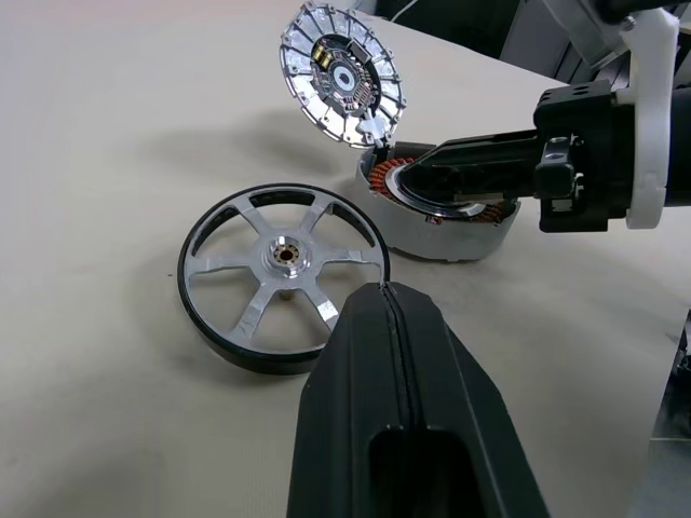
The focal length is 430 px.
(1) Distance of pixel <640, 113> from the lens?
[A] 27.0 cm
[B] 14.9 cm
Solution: B
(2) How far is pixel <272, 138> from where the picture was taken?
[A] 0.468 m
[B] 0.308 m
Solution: B
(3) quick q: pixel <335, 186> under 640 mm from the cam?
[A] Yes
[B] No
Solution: A
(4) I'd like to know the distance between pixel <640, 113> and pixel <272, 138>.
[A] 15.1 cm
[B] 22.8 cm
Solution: B
